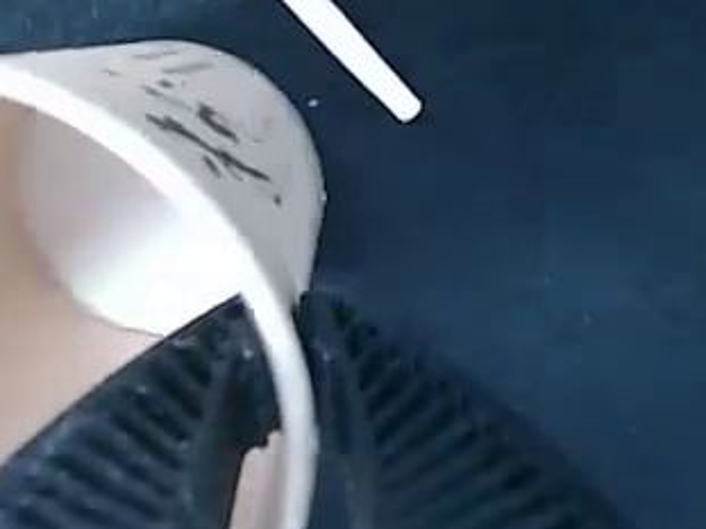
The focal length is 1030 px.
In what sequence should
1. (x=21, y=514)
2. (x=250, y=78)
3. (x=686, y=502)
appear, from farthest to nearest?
1. (x=686, y=502)
2. (x=250, y=78)
3. (x=21, y=514)

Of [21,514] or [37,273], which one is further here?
[37,273]

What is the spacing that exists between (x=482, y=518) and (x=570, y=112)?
9.7 cm

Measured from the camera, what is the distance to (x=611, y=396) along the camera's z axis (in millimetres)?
207

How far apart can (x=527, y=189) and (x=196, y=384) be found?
8.8cm

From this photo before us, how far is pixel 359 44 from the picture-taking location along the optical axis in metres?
0.172

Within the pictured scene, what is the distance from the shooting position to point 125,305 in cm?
20.0

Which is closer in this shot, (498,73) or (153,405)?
(153,405)

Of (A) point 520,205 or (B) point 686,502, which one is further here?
(B) point 686,502

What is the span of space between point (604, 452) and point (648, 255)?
47 millimetres

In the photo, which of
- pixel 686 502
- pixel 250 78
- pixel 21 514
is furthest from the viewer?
pixel 686 502

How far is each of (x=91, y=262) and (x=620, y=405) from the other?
4.23 inches

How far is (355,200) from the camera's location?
187mm

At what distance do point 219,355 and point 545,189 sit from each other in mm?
84

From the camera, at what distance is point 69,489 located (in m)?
0.100

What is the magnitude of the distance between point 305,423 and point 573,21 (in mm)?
86

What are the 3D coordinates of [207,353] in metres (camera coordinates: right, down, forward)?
(-0.017, 0.010, 0.122)

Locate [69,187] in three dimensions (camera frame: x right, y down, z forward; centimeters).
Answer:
(-5.2, -1.4, 18.7)

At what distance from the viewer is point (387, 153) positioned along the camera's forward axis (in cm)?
18.2

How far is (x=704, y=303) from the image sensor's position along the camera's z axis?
0.196m

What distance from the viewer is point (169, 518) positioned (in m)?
0.098

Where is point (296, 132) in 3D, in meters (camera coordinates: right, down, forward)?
(-0.010, -0.023, 0.178)

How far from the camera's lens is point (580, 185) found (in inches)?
7.25
